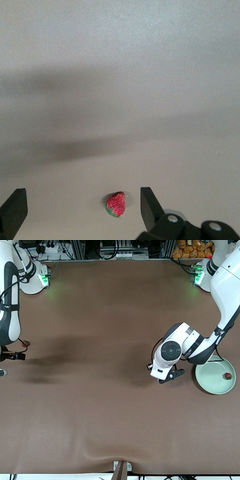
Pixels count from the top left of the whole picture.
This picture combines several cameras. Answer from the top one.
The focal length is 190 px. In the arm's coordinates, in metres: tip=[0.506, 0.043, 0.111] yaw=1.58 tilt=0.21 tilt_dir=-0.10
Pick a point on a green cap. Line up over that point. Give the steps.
Green cap: at (112, 212)
Spot straight below the gripper: (89, 135)
Offset right in the picture ~ 0.032 m
Offset up in the picture ~ -0.125 m
Picture right, in the arm's axes = (cos(yaw), sin(yaw)) = (cos(1.58), sin(1.58)) = (-0.009, 1.000)
Picture up, in the arm's axes = (-sin(yaw), cos(yaw)) = (-1.000, -0.009)
Move = offset right * picture right + offset up * picture up = 0.032 * (-0.009, 1.000) + (-0.125) * (-1.000, -0.009) = (0.125, 0.033) m
New position = tip + move = (0.506, 0.043) + (0.125, 0.033) = (0.631, 0.076) m
Distance to move = sqrt(0.125**2 + 0.033**2) = 0.129 m
Lined up to begin with (within 0.02 m)? 0.129 >= 0.02, so no
